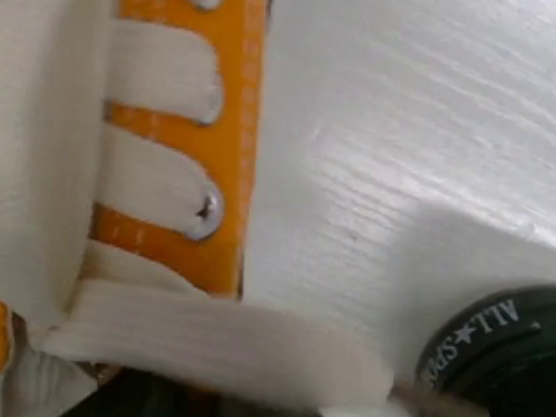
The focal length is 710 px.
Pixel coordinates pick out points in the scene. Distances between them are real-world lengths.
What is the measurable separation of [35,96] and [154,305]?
3.5 centimetres

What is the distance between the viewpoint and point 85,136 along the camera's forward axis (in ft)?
0.340

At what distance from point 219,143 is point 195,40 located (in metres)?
0.016

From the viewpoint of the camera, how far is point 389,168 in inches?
6.90

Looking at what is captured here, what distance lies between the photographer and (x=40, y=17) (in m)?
0.096

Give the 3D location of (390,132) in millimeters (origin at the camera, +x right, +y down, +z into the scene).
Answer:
(27, -18, 172)

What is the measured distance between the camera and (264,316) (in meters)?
0.107

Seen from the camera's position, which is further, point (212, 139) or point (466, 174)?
point (466, 174)

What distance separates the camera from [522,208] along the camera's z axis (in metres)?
0.181

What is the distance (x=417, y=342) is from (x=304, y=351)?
97 mm

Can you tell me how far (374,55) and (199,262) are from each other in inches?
2.95

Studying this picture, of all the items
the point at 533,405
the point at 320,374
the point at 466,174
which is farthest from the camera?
the point at 466,174

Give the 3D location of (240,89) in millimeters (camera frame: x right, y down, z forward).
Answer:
(-6, -18, 111)

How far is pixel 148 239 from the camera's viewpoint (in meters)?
0.113

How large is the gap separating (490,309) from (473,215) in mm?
25

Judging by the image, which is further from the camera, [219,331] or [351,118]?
[351,118]

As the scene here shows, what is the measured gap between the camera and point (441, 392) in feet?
0.582

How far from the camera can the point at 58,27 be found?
97 millimetres

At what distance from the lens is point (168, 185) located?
4.35 inches

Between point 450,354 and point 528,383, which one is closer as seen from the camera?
point 528,383

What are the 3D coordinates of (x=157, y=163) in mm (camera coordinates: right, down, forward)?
(-19, -7, 110)

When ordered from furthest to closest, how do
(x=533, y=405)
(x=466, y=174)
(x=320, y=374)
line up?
1. (x=466, y=174)
2. (x=533, y=405)
3. (x=320, y=374)
